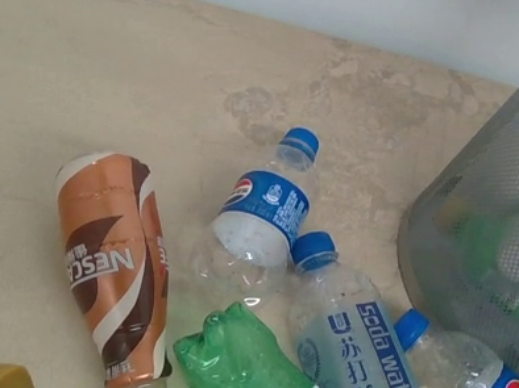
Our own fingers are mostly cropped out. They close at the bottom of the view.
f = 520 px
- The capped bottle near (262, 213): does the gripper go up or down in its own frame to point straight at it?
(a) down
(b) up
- a
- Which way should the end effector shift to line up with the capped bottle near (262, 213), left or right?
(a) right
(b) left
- b
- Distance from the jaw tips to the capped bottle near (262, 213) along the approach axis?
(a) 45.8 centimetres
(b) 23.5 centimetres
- b
